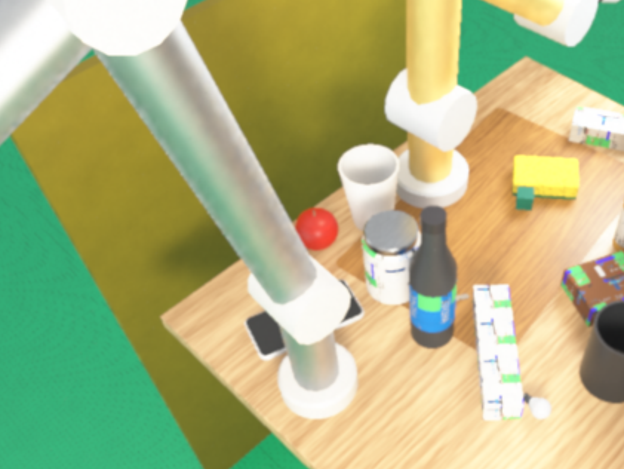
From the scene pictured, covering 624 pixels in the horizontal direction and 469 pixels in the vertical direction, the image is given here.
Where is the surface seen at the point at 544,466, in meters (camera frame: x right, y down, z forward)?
(0.278, 0.278, 0.833)

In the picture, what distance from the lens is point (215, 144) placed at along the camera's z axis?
569mm

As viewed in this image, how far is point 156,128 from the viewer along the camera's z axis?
551 mm

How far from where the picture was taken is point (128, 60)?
0.494 m

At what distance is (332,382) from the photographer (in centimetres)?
90.4

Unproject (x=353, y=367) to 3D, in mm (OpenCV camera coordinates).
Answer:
(53, 169, 921)

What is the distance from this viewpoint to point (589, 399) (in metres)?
0.882

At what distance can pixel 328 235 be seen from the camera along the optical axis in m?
1.066

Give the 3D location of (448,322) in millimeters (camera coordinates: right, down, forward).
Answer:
(176, 114, 927)

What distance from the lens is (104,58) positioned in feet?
1.641

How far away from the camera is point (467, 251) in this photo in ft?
3.499

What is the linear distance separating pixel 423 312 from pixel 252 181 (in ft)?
1.216

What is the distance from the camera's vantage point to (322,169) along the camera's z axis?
1.489 m
